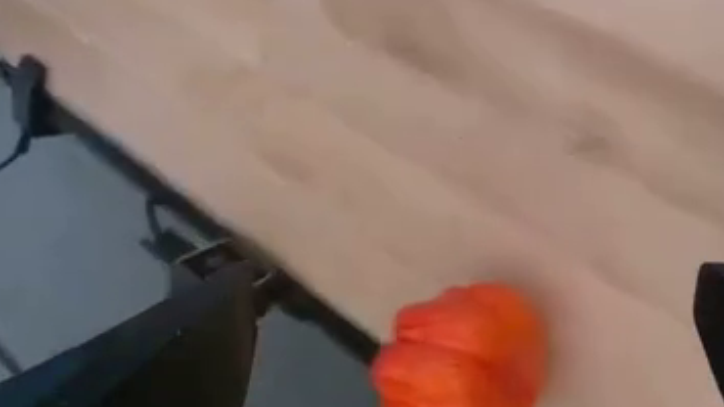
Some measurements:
Between the surface at 244,162 and the surface at 434,15, what's closest to the camera?
The surface at 434,15 is closer.
Which of the surface at 338,17 and the surface at 461,385 is at the front, depth-wise?
The surface at 461,385, I think.
Which one is closer to the lens, the surface at 181,80 or the surface at 493,379, in this image?
It's the surface at 493,379.
The surface at 526,146 — depth? Answer in centimeters. No need to be exact.
It's roughly 30 cm from the lens.
What's the 3D distance the surface at 493,379 to the surface at 434,15? Answer in centimeters. No need to be exact.
Roughly 17 cm in a straight line.
